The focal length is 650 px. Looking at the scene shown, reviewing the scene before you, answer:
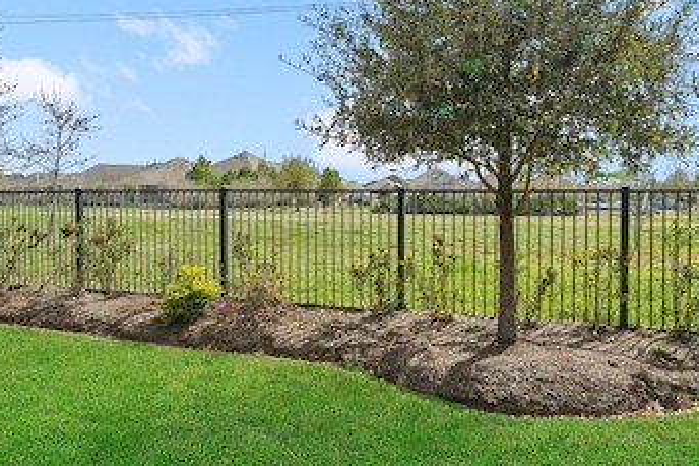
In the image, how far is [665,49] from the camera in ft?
15.2

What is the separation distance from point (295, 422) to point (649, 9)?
3844 mm

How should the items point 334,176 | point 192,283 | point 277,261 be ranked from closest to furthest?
point 192,283 < point 277,261 < point 334,176

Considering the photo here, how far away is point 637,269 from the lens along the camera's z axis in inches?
236

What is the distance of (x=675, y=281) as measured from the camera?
18.6 ft

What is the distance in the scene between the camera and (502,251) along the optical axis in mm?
5238

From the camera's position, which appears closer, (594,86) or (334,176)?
(594,86)

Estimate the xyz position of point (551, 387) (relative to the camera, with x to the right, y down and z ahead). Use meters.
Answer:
(1.38, 1.04, 4.39)

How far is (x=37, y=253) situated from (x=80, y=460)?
19.9 feet

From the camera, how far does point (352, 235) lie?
26.3 feet

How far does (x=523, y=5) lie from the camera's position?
14.7 feet

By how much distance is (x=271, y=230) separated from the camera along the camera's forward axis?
7723 mm

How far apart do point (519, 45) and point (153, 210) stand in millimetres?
5809

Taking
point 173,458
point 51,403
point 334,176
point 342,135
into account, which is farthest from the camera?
point 334,176

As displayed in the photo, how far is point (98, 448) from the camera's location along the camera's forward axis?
12.1 ft

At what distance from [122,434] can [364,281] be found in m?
3.37

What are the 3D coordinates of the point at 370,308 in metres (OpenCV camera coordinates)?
(0.24, 0.78, 6.79)

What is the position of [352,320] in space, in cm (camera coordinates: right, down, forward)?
(4, 85, 642)

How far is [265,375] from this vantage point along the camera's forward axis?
5.06 metres

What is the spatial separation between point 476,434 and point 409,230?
3.42m

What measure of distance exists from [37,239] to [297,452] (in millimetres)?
6141

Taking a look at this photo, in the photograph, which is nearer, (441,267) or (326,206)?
(441,267)

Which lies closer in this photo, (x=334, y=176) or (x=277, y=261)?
(x=277, y=261)
